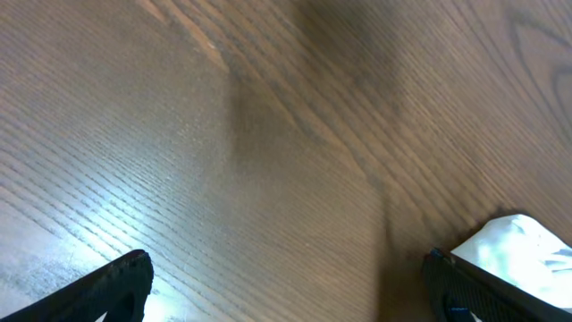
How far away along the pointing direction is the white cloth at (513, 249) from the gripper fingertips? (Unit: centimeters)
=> 17.3 cm.
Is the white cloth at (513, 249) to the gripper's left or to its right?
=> Right.
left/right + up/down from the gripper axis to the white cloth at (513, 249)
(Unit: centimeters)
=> Right by 25.0 cm, down by 15.5 cm.
